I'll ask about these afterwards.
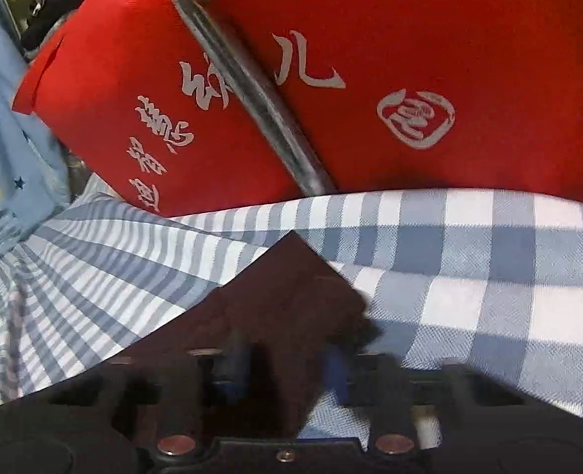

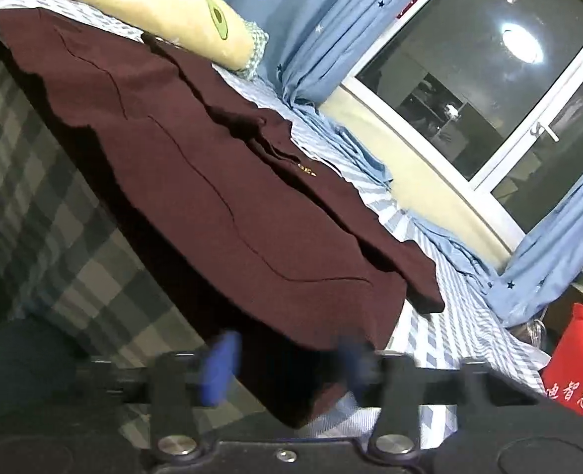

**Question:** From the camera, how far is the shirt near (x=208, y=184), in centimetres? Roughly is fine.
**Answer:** approx. 26 centimeters

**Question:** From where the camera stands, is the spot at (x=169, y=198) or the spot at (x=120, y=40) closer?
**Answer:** the spot at (x=169, y=198)

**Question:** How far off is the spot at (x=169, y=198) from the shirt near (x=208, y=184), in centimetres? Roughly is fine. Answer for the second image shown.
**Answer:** approx. 4 centimeters

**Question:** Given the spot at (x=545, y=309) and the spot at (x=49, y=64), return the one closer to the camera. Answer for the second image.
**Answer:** the spot at (x=49, y=64)

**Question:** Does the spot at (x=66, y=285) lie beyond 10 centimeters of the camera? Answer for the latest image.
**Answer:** yes

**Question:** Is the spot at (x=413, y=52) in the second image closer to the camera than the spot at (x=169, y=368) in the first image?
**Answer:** no

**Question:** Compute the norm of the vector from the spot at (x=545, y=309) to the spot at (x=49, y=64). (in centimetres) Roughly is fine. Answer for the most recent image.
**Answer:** approx. 161 centimeters

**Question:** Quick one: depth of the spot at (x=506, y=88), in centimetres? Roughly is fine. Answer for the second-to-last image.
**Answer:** approx. 13 centimeters

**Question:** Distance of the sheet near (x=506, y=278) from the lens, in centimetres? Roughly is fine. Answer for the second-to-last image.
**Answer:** approx. 15 centimeters

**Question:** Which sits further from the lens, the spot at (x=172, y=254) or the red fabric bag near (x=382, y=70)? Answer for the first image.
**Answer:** the spot at (x=172, y=254)

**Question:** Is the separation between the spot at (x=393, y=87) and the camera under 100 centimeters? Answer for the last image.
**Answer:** no

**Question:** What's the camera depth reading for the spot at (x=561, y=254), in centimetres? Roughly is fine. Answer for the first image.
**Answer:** approx. 14 centimeters

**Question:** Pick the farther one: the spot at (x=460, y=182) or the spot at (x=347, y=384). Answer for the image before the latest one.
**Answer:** the spot at (x=460, y=182)

